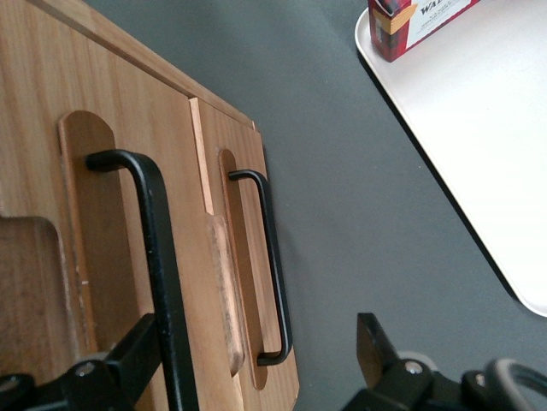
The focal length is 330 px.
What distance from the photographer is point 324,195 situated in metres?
0.395

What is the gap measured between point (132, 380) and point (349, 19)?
407mm

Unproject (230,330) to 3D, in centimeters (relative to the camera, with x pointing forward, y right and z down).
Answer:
(26.2, -3.8, 9.9)

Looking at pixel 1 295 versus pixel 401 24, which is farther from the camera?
pixel 401 24

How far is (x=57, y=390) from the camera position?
0.311 feet

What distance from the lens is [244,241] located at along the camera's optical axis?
0.294 metres

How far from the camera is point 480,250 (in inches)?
13.71

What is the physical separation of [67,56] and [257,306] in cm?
23.0

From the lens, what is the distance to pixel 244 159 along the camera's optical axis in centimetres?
33.4

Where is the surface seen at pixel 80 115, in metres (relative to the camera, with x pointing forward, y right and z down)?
(0.147, -0.089, -0.041)

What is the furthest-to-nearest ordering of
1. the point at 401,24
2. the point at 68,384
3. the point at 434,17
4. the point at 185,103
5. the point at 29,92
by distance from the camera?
the point at 434,17 > the point at 401,24 > the point at 185,103 > the point at 29,92 > the point at 68,384

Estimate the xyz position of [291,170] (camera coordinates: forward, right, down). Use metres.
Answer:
(0.406, 0.017, -0.043)

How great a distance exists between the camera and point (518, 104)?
33.3cm

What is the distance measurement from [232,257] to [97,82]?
0.161 m

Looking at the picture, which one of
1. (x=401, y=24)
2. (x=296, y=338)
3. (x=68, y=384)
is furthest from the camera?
(x=296, y=338)

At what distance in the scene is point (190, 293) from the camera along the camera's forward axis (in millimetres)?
213

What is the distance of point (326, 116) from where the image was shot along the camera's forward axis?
15.41 inches

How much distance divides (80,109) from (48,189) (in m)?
0.044

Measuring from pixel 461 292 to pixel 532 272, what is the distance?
70 mm

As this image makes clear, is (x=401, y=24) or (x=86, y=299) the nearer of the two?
(x=86, y=299)

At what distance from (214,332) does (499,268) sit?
0.299 meters

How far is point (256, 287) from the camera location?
30.3 centimetres
